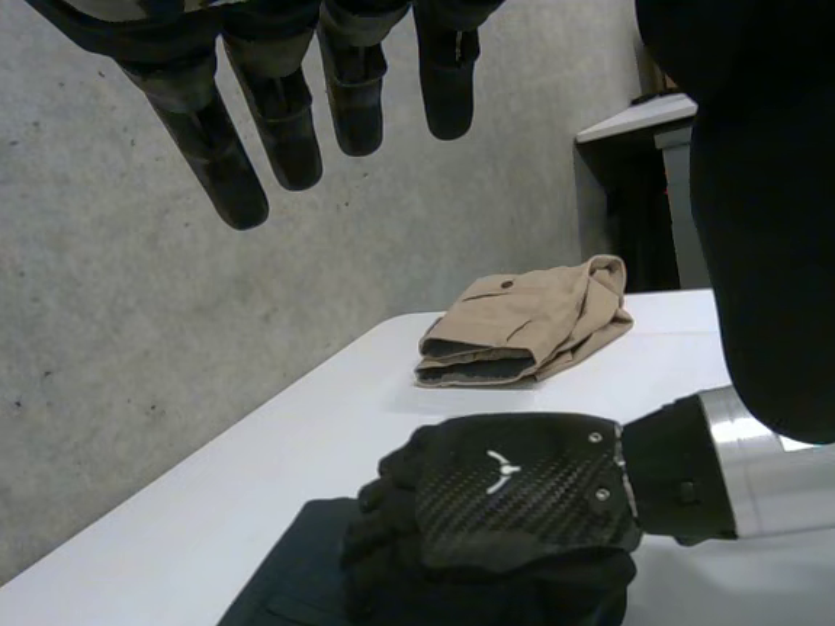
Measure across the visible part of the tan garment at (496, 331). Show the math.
Physical span: about 25.1 cm
Endpoints: (418, 346), (625, 307)
Span in the image = sqrt((625 - 418)^2 + (346 - 307)^2) = 211 px
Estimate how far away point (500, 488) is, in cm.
24.6
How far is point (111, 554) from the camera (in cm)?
55.6
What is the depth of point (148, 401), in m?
0.69
